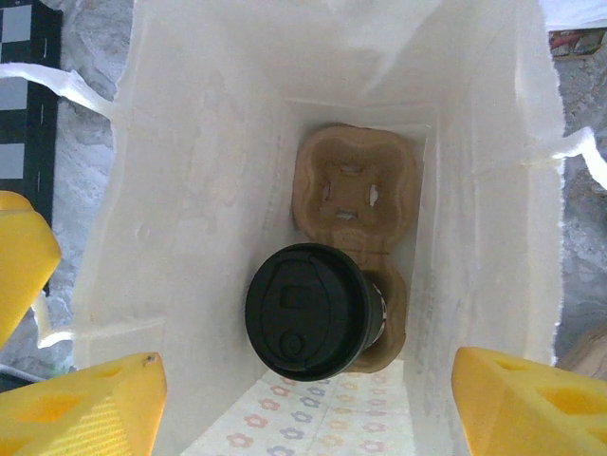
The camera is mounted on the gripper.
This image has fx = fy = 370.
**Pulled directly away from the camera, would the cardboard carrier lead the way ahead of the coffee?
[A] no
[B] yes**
B

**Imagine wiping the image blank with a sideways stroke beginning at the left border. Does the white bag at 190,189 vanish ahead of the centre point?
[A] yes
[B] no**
A

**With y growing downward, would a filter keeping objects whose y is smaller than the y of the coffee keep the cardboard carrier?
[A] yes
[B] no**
A

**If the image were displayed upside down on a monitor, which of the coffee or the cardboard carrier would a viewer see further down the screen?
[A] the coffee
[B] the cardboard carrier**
B

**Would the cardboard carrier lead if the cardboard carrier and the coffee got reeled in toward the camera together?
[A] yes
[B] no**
B

